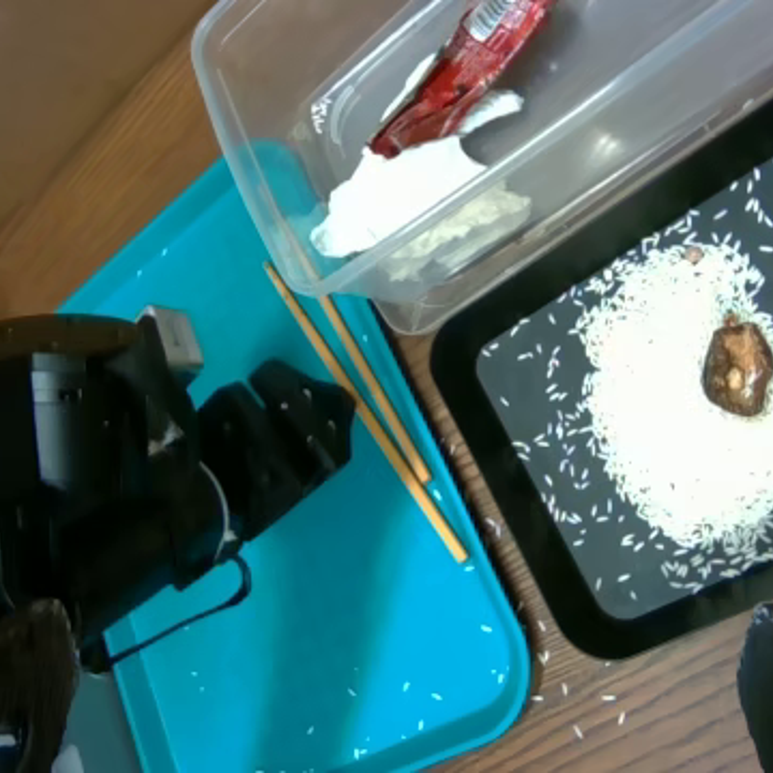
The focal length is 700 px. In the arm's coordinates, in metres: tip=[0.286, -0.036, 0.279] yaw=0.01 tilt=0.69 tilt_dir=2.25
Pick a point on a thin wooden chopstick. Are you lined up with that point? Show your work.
Thin wooden chopstick: at (449, 546)
Spot straight below the gripper: (664, 501)
Offset right in the picture ~ -0.116 m
Offset up in the picture ~ -0.030 m
Picture right, in the arm's axes = (cos(yaw), sin(yaw)) = (cos(0.01), sin(0.01)) = (1.000, 0.010)
Picture up, in the arm's axes = (-sin(yaw), cos(yaw)) = (-0.010, 1.000)
Move = offset right * picture right + offset up * picture up = -0.116 * (1.000, 0.010) + (-0.030) * (-0.010, 1.000) = (-0.116, -0.031) m
New position = tip + move = (0.286, -0.036) + (-0.116, -0.031) = (0.170, -0.067) m
Length of the move = sqrt((-0.116)**2 + (-0.031)**2) = 0.120 m
Lined up (within 0.02 m)? 0.120 >= 0.02, so no
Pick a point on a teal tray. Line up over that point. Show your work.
Teal tray: at (359, 675)
Spot straight below the gripper: (664, 501)
Offset right in the picture ~ -0.176 m
Offset up in the picture ~ -0.111 m
Picture right, in the arm's axes = (cos(yaw), sin(yaw)) = (cos(0.01), sin(0.01)) = (1.000, 0.010)
Picture up, in the arm's axes = (-sin(yaw), cos(yaw)) = (-0.010, 1.000)
Move = offset right * picture right + offset up * picture up = -0.176 * (1.000, 0.010) + (-0.111) * (-0.010, 1.000) = (-0.175, -0.113) m
New position = tip + move = (0.286, -0.036) + (-0.175, -0.113) = (0.111, -0.149) m
Length of the move = sqrt((-0.175)**2 + (-0.113)**2) = 0.208 m
Lined up before moving (within 0.02 m)? 0.208 >= 0.02, so no
